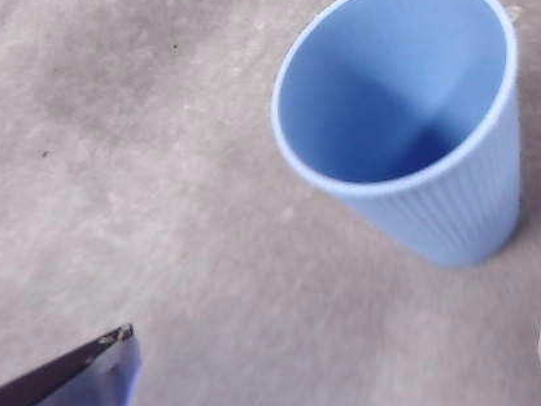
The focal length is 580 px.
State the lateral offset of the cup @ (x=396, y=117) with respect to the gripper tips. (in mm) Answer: 22 to the right
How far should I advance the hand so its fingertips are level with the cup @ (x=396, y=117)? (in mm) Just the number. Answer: 131
